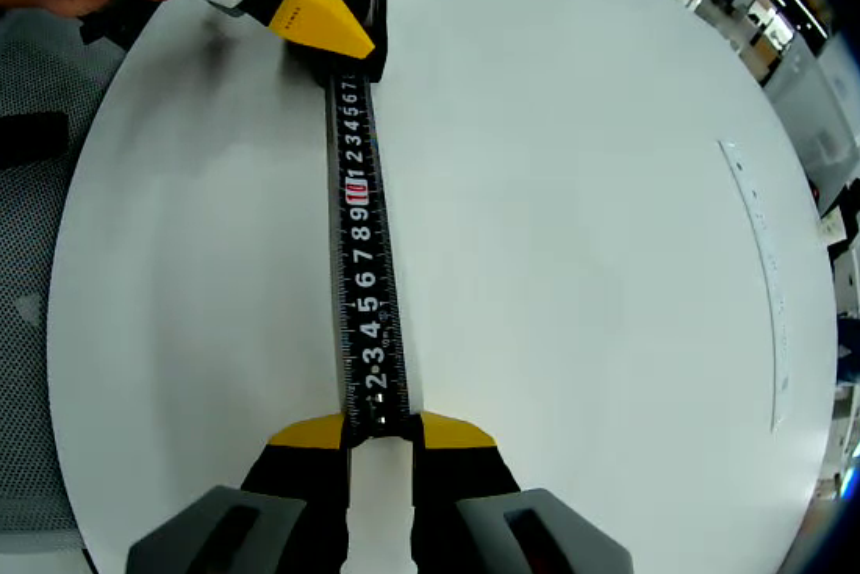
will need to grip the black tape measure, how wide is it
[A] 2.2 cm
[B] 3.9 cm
A
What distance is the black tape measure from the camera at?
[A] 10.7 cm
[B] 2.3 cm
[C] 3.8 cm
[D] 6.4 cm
A
